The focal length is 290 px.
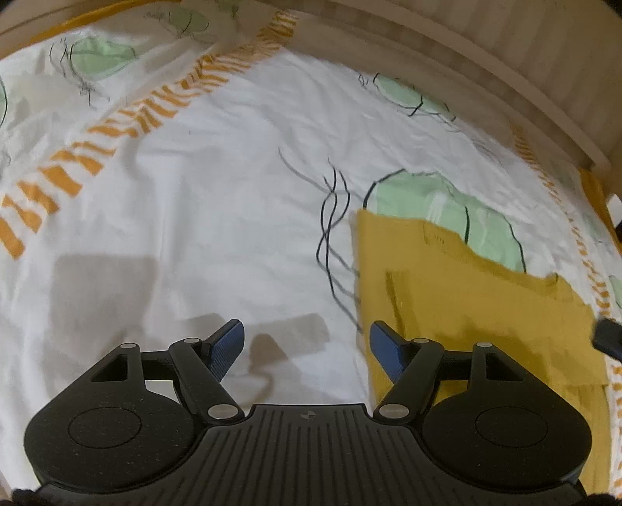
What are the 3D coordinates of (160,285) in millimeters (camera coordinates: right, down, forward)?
(-91, 16, 163)

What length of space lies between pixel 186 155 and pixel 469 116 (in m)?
0.751

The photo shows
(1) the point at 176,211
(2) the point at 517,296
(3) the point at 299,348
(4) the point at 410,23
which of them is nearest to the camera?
(3) the point at 299,348

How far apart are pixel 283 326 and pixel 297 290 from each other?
0.028 metres

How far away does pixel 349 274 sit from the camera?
0.215 m

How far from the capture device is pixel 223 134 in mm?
283

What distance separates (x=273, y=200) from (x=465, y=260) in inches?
7.76

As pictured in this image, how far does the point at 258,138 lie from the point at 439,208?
0.701 ft

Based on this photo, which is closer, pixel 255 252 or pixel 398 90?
pixel 255 252

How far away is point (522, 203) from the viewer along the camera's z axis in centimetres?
39.0

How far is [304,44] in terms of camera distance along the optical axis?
0.629 m

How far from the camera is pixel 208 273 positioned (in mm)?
179

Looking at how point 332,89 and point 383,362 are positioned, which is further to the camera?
point 332,89

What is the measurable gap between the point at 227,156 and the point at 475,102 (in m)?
0.826

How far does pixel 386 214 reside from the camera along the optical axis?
0.279m

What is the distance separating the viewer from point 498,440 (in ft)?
0.142

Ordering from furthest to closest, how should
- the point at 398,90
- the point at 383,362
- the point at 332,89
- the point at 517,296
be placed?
the point at 398,90 → the point at 332,89 → the point at 517,296 → the point at 383,362

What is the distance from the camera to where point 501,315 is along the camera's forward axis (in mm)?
222

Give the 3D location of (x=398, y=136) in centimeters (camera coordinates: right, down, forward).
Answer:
(14.1, -19.1, 40.6)

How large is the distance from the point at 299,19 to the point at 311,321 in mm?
901

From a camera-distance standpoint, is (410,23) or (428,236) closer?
(428,236)

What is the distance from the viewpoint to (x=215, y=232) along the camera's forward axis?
201 mm

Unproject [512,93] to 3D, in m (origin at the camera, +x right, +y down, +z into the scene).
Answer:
(0.736, -0.596, 0.713)
